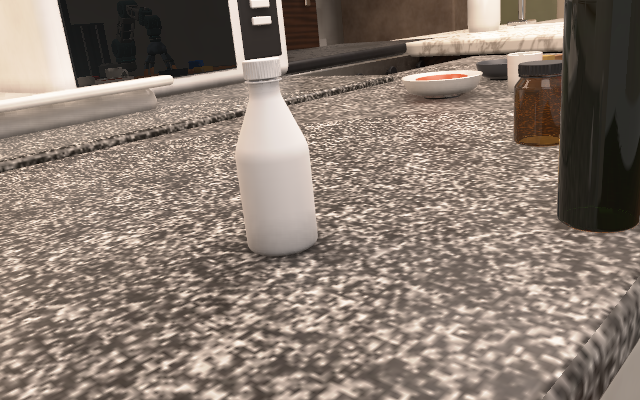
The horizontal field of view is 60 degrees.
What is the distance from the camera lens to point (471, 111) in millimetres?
1168

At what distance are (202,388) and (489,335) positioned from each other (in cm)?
18.7

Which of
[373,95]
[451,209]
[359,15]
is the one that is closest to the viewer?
[451,209]

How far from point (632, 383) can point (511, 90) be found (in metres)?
0.819

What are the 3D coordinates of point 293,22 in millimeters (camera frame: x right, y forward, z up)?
(-218, 4567, 1458)

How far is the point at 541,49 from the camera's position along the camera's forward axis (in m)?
2.356

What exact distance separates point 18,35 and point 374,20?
4016 millimetres

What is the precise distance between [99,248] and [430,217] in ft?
1.161

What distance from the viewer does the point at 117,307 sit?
45.7 centimetres

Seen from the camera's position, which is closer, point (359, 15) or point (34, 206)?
point (34, 206)

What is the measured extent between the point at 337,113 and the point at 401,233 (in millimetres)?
797

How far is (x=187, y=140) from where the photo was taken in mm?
1159

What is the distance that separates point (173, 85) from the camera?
6.035 ft

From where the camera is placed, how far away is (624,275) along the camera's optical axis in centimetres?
42.7

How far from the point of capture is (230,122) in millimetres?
1335

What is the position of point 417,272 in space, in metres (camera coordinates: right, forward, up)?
(0.082, 0.466, -0.061)

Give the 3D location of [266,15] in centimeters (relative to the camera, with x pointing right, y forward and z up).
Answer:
(-19.9, 207.2, 68.8)

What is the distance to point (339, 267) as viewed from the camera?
490mm

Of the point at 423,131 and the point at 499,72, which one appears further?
the point at 499,72

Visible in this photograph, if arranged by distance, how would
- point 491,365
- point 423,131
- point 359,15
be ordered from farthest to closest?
point 359,15, point 423,131, point 491,365

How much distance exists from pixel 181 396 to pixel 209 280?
162 mm

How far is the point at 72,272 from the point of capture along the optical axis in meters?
0.537

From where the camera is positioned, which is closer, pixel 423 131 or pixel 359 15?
pixel 423 131
